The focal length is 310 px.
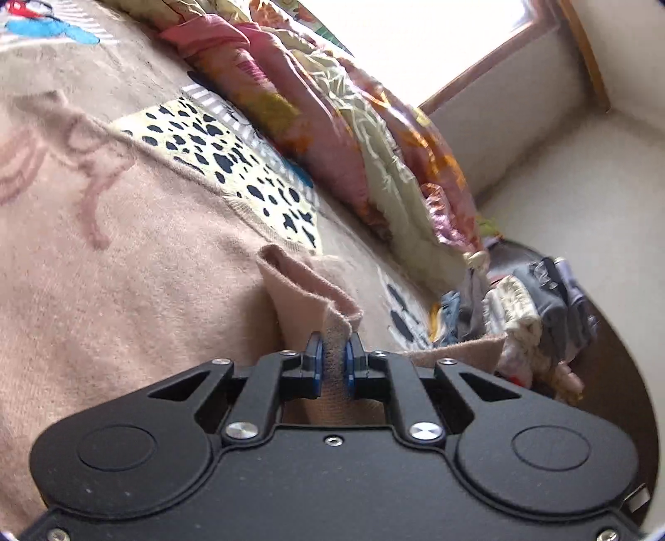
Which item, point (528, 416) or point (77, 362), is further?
point (77, 362)

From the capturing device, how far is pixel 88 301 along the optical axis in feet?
0.379

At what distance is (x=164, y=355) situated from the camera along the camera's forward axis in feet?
0.452

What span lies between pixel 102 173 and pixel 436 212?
807 millimetres

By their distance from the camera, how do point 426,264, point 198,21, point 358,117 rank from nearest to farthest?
1. point 198,21
2. point 358,117
3. point 426,264

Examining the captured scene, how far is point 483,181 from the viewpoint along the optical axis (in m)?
1.893

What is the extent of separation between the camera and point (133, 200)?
181mm

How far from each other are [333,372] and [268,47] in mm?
764

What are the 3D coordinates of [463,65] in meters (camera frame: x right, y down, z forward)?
(0.779, -1.220, 1.447)

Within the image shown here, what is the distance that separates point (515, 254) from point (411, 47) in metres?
1.307

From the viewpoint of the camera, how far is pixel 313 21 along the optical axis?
1.185m

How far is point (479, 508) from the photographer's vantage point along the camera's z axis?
3.7 cm

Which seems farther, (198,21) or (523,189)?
(523,189)

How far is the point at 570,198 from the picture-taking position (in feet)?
4.681

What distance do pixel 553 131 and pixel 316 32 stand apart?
5.816 ft

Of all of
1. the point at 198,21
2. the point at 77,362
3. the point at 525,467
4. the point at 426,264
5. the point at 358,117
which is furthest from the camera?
the point at 426,264

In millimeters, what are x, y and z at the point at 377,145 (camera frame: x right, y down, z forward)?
(106, -299, 713)

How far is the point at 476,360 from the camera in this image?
0.175 meters

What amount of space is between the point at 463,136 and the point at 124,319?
6.555 ft

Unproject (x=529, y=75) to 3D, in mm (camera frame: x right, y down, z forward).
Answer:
(1287, -1267, 1432)

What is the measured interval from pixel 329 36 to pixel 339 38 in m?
0.092

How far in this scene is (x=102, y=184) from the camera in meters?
0.160

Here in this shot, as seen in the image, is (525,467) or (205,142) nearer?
(525,467)
